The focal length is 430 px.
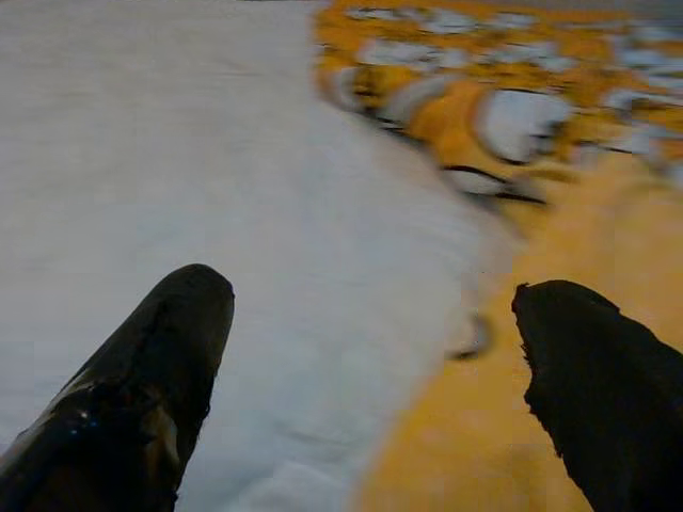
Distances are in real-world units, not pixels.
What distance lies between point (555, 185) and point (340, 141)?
0.830ft

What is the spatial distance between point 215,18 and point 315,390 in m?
0.91

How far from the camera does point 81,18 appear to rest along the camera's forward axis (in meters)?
0.90

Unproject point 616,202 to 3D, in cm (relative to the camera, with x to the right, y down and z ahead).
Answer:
(19.8, -3.7, 31.3)

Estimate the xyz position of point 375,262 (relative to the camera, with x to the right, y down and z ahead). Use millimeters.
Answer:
(26, 8, 359)

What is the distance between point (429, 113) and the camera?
470 millimetres

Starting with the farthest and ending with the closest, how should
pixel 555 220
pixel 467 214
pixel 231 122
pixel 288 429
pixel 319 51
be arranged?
pixel 319 51
pixel 231 122
pixel 467 214
pixel 555 220
pixel 288 429

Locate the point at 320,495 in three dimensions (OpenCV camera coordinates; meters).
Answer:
(-0.014, 0.145, 0.258)

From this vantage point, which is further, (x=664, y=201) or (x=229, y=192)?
(x=229, y=192)

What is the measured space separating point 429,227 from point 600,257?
0.14 meters

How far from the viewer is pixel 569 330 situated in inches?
3.30

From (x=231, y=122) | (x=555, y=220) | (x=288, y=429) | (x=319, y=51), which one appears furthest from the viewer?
(x=319, y=51)

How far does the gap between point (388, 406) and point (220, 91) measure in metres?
0.52

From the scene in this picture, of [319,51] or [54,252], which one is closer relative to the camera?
[54,252]

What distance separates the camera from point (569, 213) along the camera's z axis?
0.32m

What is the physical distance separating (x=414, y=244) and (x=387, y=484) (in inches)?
7.59

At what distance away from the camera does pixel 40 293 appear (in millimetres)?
322

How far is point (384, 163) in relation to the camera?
1.581 feet

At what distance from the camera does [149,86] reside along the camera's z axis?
0.62 m

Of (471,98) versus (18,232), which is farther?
(471,98)

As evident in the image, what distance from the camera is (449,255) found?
36.7 centimetres

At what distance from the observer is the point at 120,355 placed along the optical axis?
0.214 feet

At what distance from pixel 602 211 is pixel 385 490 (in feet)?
0.79
